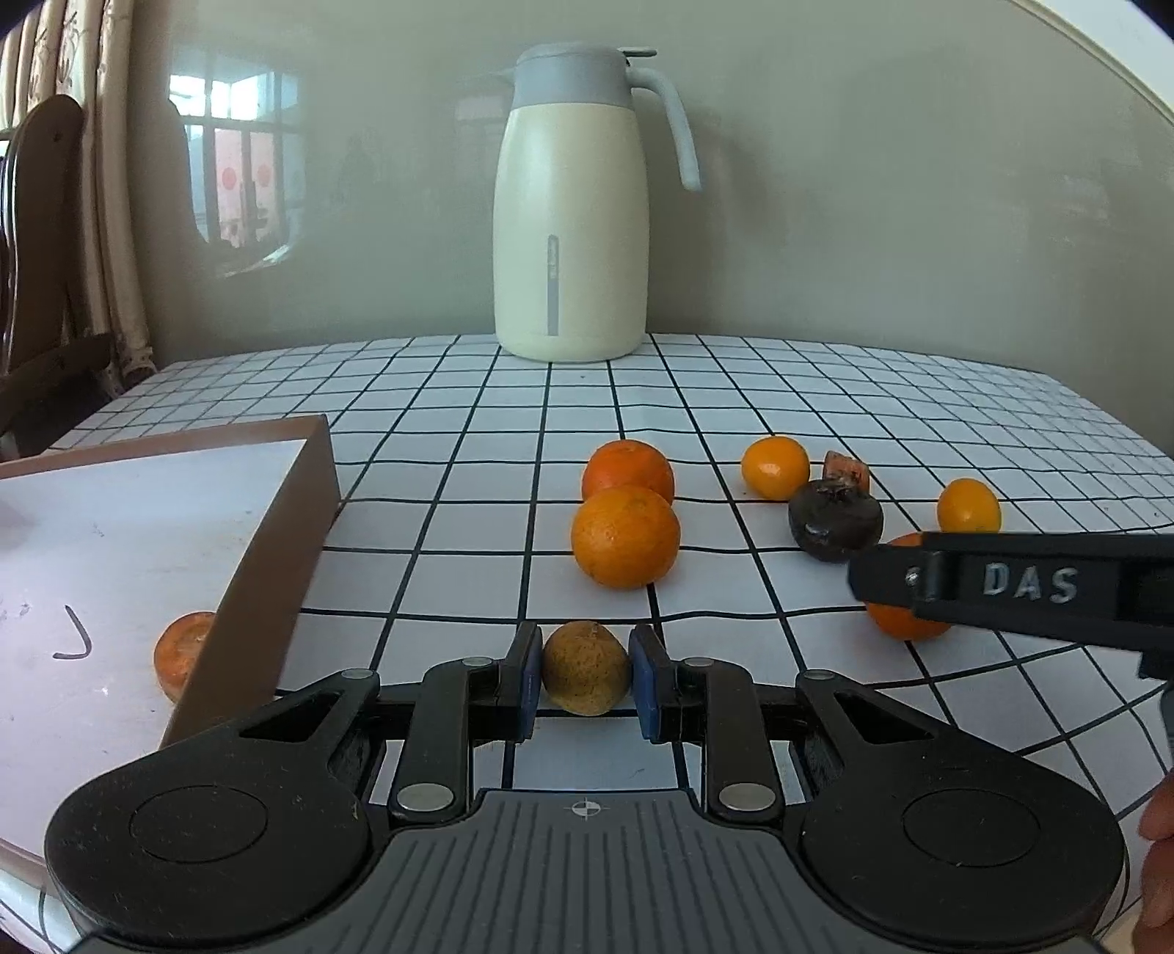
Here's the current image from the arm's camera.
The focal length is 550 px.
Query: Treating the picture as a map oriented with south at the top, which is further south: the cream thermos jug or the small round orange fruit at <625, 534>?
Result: The cream thermos jug
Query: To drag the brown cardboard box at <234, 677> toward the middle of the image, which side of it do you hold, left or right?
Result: Right
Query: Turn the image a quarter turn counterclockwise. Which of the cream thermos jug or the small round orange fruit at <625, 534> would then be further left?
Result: The cream thermos jug
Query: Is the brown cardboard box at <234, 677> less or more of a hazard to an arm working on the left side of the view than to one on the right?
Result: More
